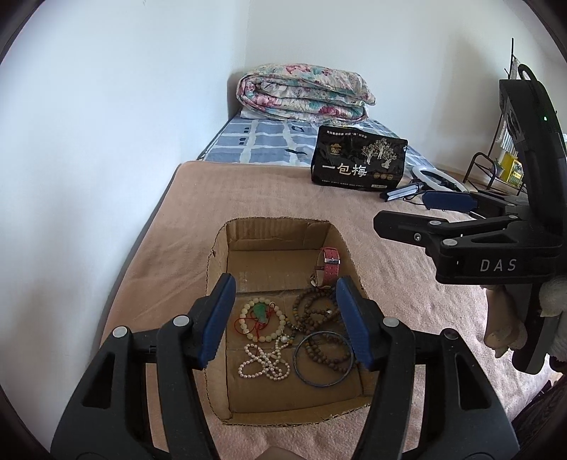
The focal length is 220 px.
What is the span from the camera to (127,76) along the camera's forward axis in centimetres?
22.9

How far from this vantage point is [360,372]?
20.5cm

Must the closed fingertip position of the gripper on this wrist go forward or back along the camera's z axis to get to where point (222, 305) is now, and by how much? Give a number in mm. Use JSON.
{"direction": "back", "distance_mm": 34}

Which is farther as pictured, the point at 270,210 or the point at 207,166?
the point at 207,166

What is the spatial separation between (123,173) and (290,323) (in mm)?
351

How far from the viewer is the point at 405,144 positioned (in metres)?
0.461

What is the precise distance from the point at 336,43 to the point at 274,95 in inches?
29.90

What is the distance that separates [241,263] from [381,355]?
0.274 metres

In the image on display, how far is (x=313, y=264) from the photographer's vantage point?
13.01 inches

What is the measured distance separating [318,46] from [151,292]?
64.64 inches

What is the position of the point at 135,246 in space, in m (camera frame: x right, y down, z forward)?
(-0.277, 0.044, 0.339)

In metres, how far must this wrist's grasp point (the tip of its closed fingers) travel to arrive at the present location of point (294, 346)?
0.149

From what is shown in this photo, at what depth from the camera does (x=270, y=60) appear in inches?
47.28

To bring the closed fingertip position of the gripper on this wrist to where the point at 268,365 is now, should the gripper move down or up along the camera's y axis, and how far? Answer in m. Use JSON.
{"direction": "down", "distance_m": 0.123}

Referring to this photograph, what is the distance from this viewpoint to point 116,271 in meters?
0.275

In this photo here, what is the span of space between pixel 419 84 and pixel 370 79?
0.465m

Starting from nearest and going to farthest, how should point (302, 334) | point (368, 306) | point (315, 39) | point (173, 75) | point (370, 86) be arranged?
point (368, 306), point (302, 334), point (173, 75), point (315, 39), point (370, 86)

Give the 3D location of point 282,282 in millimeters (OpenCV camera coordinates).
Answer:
(-3, 83, 300)

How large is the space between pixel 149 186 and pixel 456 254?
0.477 m

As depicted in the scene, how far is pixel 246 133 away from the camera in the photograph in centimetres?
86.1

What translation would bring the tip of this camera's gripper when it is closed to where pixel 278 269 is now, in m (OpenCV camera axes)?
(-0.008, 0.034, 0.186)

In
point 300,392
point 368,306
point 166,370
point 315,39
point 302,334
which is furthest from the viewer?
point 315,39

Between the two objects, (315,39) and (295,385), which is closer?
(295,385)

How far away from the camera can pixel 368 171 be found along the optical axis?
49.7 cm

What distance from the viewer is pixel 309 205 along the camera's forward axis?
0.461 meters

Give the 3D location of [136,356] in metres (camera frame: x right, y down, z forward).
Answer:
(-0.060, 0.054, 0.061)

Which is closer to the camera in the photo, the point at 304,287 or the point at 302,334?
the point at 302,334
